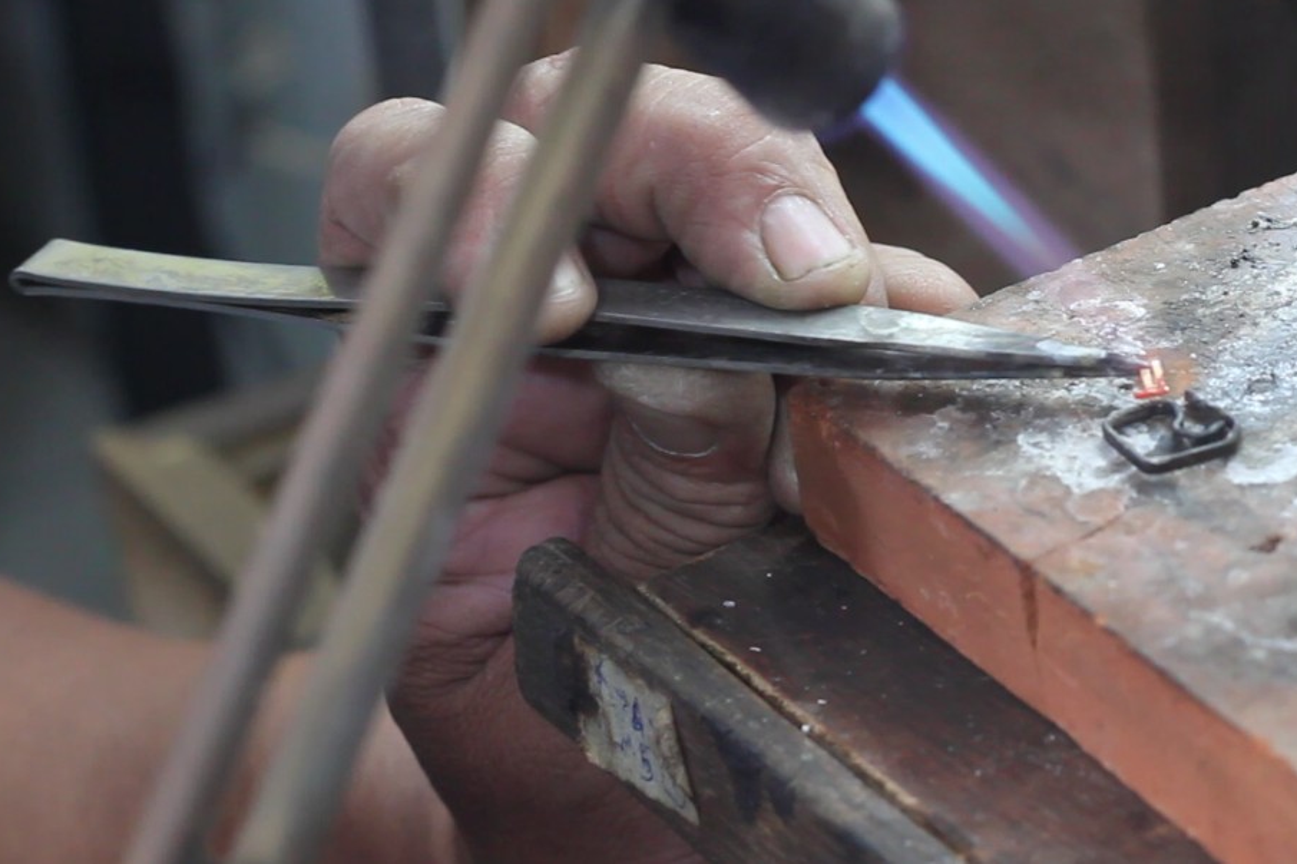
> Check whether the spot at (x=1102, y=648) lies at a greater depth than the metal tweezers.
nope
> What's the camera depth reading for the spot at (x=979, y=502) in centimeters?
36.1 centimetres
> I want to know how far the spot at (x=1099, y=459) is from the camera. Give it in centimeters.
36.7 centimetres
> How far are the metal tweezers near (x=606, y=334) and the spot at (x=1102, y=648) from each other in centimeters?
9.7 centimetres
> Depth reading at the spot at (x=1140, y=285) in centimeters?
39.6 centimetres
